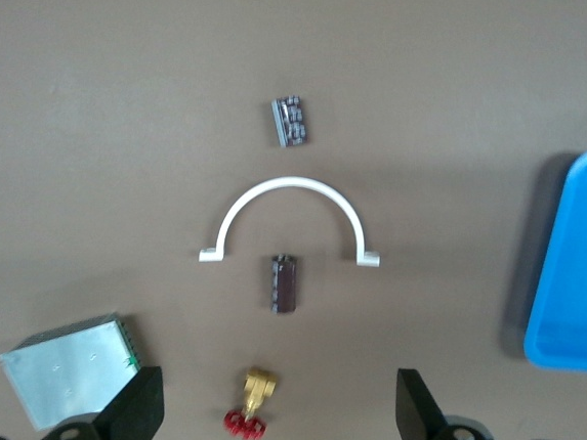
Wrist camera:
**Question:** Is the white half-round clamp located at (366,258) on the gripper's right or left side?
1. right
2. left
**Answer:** 1

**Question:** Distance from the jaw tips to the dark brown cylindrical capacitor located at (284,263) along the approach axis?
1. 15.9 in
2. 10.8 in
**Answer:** 2

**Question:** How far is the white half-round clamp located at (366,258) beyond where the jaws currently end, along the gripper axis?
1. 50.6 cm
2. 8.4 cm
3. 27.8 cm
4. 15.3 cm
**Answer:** 3

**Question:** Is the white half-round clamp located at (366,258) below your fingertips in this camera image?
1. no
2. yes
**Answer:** 1

